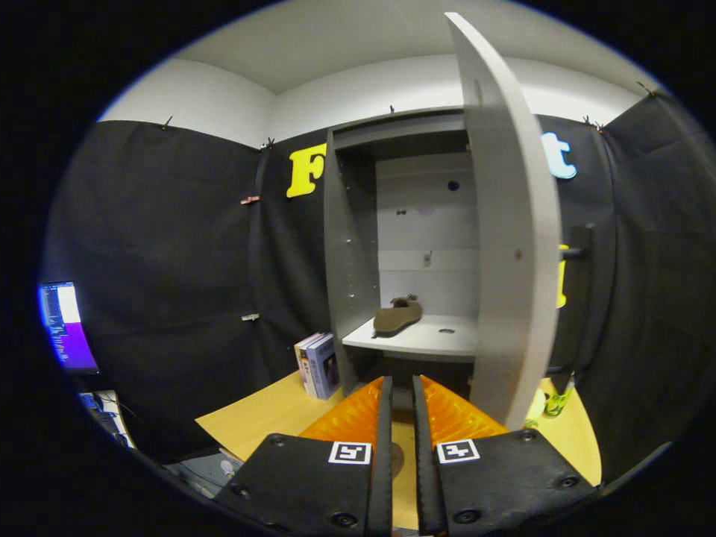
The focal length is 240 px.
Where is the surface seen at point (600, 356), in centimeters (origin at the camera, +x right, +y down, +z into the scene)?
(103.1, 43.9, 59.4)

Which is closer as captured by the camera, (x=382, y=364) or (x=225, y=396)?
(x=382, y=364)

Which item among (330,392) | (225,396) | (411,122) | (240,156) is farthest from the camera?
(240,156)

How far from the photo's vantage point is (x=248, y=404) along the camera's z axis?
0.682 meters

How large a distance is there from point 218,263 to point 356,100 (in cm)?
120.6

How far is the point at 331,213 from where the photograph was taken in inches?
22.76

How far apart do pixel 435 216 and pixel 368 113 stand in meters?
0.816

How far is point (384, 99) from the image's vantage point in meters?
0.985

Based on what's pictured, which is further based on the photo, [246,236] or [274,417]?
[246,236]

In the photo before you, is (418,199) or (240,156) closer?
(418,199)

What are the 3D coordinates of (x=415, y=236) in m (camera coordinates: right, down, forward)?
(0.178, -0.116, 0.752)

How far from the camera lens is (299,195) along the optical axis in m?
1.137

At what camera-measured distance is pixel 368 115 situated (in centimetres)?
101.7

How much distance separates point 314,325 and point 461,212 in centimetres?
86.9

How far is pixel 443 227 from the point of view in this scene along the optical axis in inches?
27.84

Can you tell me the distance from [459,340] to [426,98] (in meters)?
1.231

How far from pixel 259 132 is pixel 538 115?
160.5 cm

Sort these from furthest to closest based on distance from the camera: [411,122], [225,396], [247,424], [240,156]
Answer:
[240,156], [225,396], [247,424], [411,122]

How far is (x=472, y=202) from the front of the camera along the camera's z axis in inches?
25.74

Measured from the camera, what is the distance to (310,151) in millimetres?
1104

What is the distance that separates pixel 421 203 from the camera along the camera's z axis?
0.730 meters

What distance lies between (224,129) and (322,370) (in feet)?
5.041

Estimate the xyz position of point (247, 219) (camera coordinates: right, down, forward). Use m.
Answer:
(-0.604, -0.302, 1.212)
